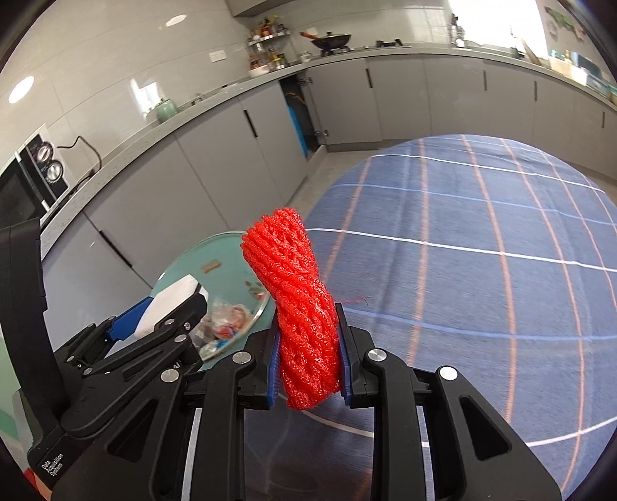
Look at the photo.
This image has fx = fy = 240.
What depth would a depth sensor at the camera report for pixel (339, 181)?
13.3 inches
Estimate, in the real 3D scene, the distance from pixel (406, 371) to pixel (352, 118).
71.7 inches
Compute the depth of pixel (274, 448) in camera coordinates.
6.1 inches
How far does the camera sit from pixel (406, 371)?
2.6 inches
From the camera, how far is pixel (307, 344)?
3.5 inches
